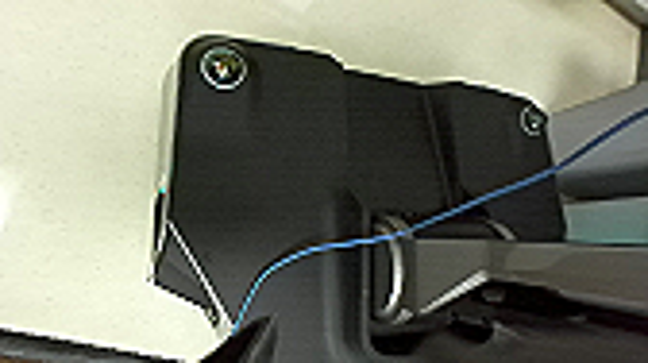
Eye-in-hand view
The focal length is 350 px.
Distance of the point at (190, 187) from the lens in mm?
408
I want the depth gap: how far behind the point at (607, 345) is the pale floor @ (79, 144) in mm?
431
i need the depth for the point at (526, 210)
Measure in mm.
589
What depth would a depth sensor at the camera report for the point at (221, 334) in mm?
434
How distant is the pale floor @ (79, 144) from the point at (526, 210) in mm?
797
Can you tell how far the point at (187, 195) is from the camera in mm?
405
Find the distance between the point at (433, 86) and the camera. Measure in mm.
611
